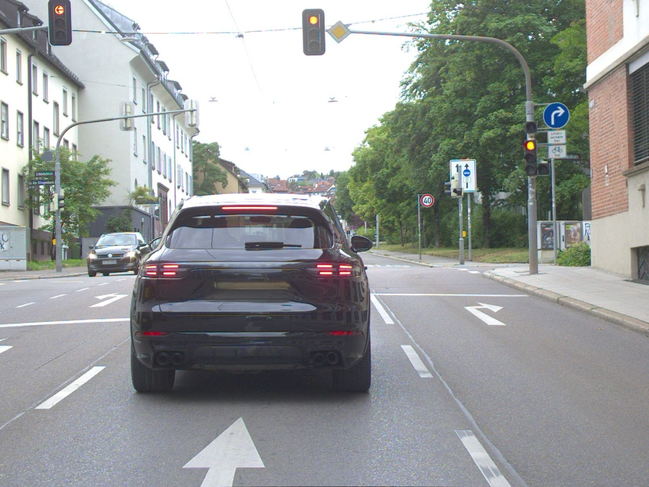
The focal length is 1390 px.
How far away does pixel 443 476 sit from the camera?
8.19m

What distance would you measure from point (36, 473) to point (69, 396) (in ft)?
11.2

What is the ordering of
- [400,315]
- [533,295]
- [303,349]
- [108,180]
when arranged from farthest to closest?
[108,180] → [533,295] → [400,315] → [303,349]

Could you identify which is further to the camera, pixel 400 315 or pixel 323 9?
pixel 323 9

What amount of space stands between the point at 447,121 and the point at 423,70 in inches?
608

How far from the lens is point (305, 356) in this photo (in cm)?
1061

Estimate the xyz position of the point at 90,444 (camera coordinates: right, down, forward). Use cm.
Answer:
(-154, 132, 917)

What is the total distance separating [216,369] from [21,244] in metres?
41.6

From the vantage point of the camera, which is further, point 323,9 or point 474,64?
point 474,64

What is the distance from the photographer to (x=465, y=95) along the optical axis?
5593 centimetres

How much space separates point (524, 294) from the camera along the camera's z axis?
2670 cm

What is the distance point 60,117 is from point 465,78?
2324cm

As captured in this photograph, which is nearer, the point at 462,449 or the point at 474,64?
the point at 462,449

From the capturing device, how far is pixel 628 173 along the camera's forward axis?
95.7 feet

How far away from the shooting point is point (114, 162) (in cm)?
6535

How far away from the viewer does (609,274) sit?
30.0 metres

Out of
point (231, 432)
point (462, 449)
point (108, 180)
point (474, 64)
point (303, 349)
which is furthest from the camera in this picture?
point (108, 180)

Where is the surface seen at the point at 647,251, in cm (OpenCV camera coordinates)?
(650, 15, 2787)

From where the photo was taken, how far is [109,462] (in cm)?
862

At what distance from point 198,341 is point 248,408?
682 millimetres

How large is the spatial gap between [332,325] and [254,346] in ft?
2.01

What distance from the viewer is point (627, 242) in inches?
1150

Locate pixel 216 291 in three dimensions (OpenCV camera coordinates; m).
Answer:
(-0.82, 0.37, 10.56)
